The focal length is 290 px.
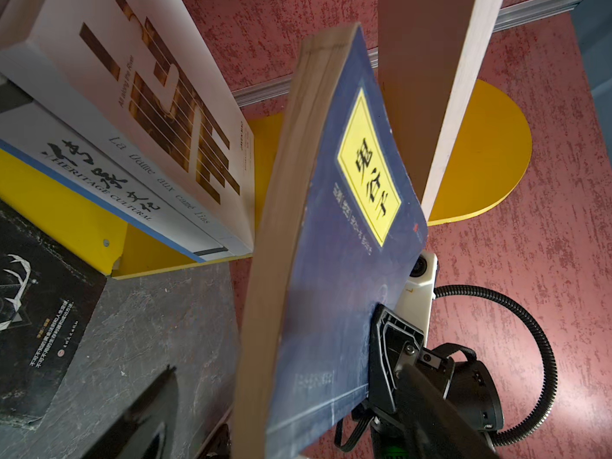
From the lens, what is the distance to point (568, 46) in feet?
2.39

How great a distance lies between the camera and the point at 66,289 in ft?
0.99

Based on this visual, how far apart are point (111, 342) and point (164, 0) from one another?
376mm

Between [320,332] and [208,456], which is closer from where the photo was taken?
[320,332]

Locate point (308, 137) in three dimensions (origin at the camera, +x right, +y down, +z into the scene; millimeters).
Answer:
(0, -27, 90)

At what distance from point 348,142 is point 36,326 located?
34.1cm

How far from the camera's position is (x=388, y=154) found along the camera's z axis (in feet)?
0.47

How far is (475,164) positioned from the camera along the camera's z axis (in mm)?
337

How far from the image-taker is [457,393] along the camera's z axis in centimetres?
28.6

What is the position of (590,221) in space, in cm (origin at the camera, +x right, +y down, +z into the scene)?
(65.8, -2.0, 72.1)

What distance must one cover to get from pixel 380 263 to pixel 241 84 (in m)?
0.77

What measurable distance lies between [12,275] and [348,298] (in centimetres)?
31.0

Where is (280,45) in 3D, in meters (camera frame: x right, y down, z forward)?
(-0.060, -0.403, 0.664)

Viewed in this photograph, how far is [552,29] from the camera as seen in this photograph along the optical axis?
73.4 centimetres

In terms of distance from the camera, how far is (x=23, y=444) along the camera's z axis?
26.4 centimetres

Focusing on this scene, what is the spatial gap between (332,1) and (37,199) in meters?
0.59

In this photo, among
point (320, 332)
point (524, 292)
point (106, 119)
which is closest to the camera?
point (320, 332)

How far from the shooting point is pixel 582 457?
0.72 metres

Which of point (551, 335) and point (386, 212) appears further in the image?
point (551, 335)

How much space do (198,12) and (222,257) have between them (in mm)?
456

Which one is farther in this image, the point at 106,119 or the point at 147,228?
the point at 147,228

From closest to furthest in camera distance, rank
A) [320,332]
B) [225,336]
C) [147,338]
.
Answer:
[320,332] < [147,338] < [225,336]

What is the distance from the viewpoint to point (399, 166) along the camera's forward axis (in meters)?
0.16
